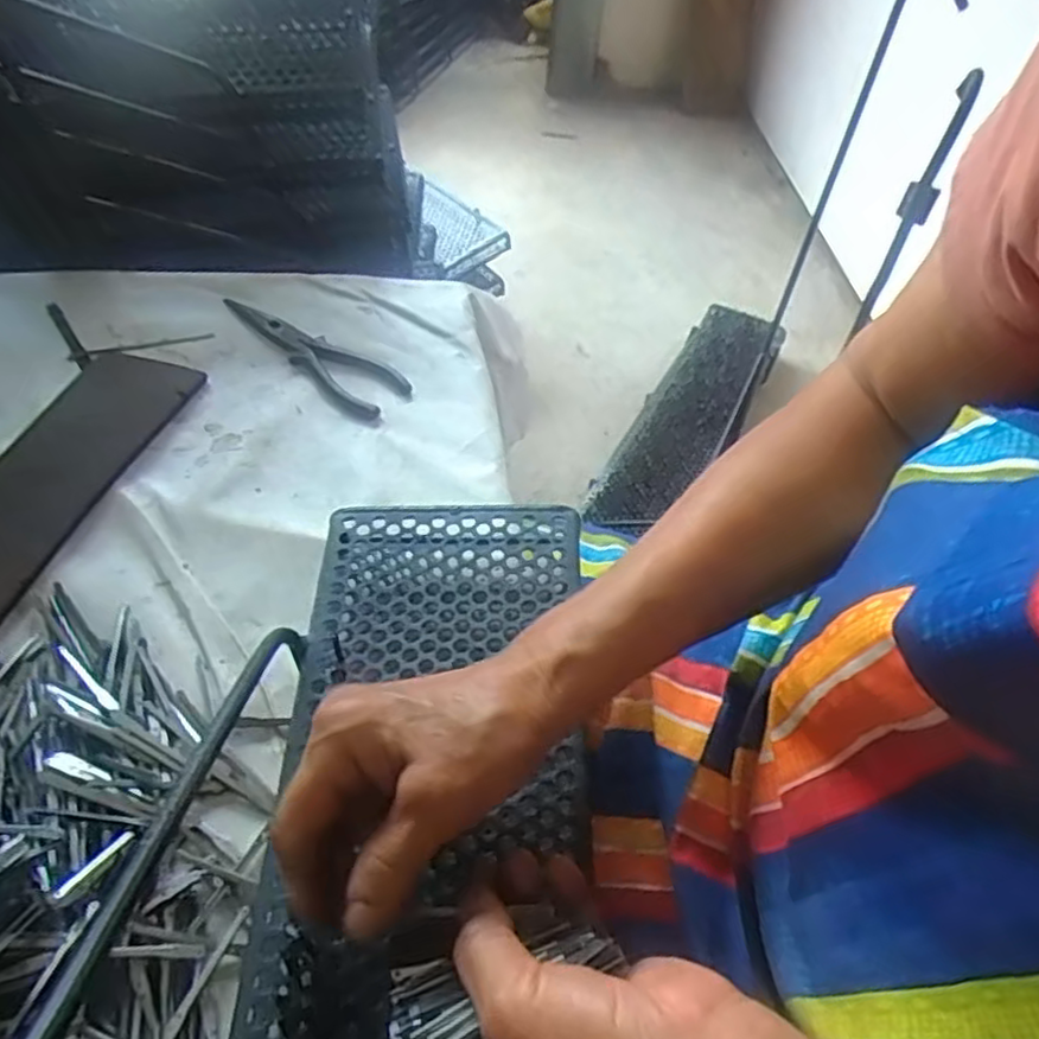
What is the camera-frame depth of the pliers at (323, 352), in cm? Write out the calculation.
Edge pixels: (223, 302), (411, 396)
Real size parallel to the image plane ≈ 17.3 cm
Apparent size = sqrt((411 - 223)^2 + (396 - 302)^2) = 210 px
Focal length ≈ 800 px
Depth = focal length * real size / apparent size = 800 * 17.3 / 210 = 65.9 cm
